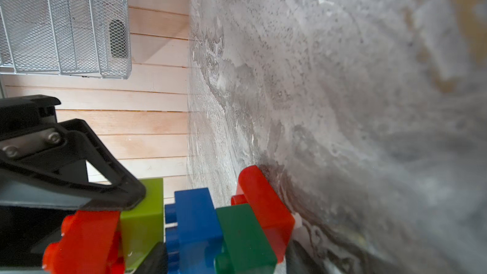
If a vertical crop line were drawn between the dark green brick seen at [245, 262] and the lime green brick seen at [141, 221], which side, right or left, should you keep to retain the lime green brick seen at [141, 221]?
left
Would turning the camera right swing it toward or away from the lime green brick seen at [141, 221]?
away from
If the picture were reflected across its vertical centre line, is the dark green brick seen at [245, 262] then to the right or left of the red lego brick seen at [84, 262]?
left
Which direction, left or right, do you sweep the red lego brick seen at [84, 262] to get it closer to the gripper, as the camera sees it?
right
